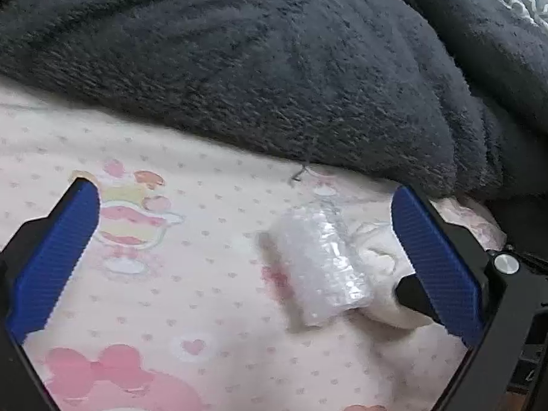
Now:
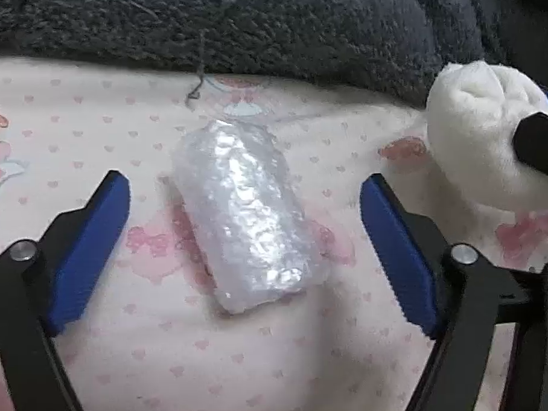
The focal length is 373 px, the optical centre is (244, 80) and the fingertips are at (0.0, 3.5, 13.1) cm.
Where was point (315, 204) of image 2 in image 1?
[368, 262]
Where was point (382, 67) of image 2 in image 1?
[418, 171]
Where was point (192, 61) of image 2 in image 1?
[299, 154]
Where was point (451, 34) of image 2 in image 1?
[466, 151]
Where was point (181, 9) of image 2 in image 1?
[308, 121]
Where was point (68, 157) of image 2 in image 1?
[214, 214]
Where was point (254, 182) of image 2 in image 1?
[335, 243]
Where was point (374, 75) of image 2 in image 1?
[411, 175]
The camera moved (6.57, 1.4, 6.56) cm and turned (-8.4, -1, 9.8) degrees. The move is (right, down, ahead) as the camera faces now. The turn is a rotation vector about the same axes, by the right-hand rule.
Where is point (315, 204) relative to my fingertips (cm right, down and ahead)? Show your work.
In image 1: (368, 262)
Lens distortion: too large to triangulate
Estimated depth ≈ 14.4 cm
Right of the camera ≈ 2.9 cm
Down from the camera ≈ 5.0 cm
From the fingertips = (right, down, depth) - fingertips = (2.9, 5.0, 14.4) - (0.0, 3.5, 13.1) = (2.9, 1.5, 1.3) cm
Between the fingers? no
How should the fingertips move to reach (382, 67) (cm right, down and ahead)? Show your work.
In image 1: (418, 171)
Lens distortion: too large to triangulate
Estimated depth ≈ 18.0 cm
Right of the camera ≈ 7.0 cm
Down from the camera ≈ -0.6 cm
From the fingertips = (right, down, depth) - fingertips = (7.0, -0.6, 18.0) - (0.0, 3.5, 13.1) = (7.0, -4.1, 4.9) cm
Between the fingers? no
